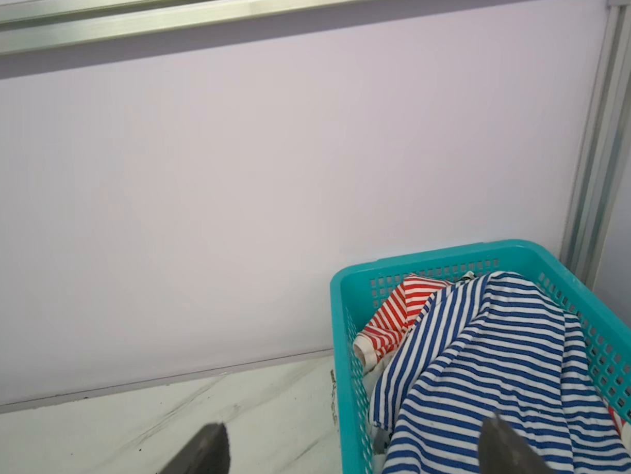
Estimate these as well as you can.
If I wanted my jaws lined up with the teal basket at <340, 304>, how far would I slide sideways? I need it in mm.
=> 12 millimeters left.
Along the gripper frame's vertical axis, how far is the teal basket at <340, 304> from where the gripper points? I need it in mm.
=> 142 millimeters down.
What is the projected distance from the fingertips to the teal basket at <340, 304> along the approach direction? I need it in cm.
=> Roughly 25.5 centimeters.
